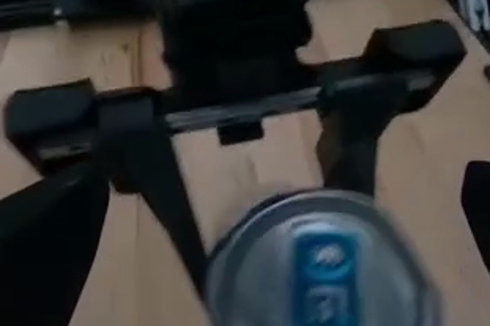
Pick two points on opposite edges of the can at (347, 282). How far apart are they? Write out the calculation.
Physical size ≈ 5.3 cm
Opposite edges: (207, 282), (429, 282)
Size in pixels = 429 − 207 = 222 px
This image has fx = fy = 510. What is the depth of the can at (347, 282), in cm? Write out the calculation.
Depth = focal length × physical size / size in pixels = 510 × 5.3 / 222 = 12.2 cm
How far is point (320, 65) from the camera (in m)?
0.223
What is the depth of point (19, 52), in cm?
53.1
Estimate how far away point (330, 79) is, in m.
0.216
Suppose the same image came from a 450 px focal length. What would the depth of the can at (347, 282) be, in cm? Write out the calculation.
Depth = focal length × physical size / size in pixels = 450 × 5.3 / 222 = 10.7 cm
